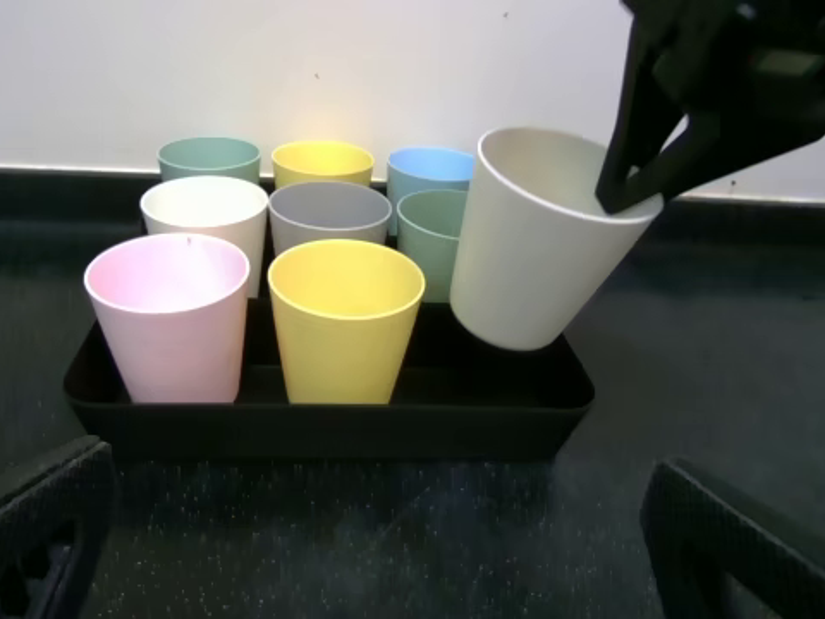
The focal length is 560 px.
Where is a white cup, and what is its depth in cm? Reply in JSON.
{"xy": [543, 241], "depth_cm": 21.4}
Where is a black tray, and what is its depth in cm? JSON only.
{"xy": [327, 422], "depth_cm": 26.7}
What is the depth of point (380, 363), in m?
0.266
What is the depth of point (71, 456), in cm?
8.6
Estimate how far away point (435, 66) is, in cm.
42.4
